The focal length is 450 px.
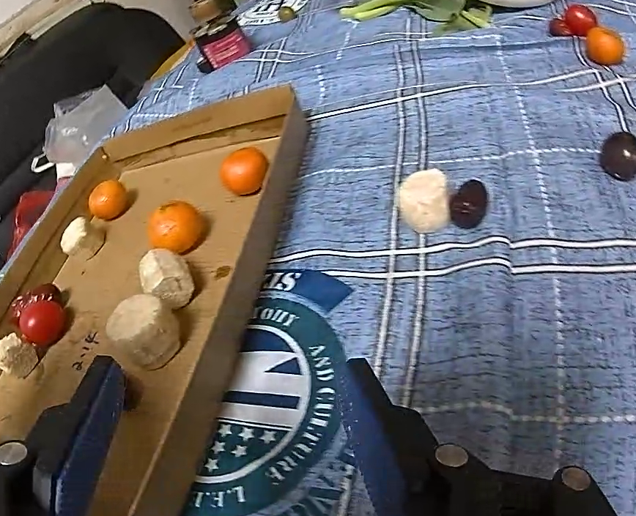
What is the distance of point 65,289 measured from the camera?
29.9 centimetres

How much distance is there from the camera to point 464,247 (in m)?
0.215

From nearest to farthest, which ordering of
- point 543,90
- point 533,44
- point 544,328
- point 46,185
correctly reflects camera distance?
point 544,328 < point 543,90 < point 533,44 < point 46,185

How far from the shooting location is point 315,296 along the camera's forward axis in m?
0.226

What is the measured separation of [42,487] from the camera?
6.1 cm

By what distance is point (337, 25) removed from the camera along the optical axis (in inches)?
18.28

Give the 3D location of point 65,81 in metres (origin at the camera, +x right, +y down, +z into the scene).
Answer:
(-0.683, -0.499, 1.037)

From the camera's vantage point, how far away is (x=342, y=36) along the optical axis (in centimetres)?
43.6

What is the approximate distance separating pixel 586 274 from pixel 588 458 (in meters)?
0.084

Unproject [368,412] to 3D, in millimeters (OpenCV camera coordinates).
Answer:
(12, 33, 94)

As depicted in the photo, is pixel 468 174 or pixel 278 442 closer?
pixel 278 442

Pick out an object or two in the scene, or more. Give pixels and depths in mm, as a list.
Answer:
- date (467, 203): 216 mm
- pale chunk (423, 199): 220 mm
- shallow cardboard tray (272, 176): 251 mm

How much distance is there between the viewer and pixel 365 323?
20.7 centimetres

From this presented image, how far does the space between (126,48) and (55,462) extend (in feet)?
4.518

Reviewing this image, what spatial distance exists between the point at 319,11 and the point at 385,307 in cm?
46.5

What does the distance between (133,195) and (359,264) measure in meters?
0.224

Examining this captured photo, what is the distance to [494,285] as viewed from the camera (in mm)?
195

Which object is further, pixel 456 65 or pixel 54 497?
pixel 456 65
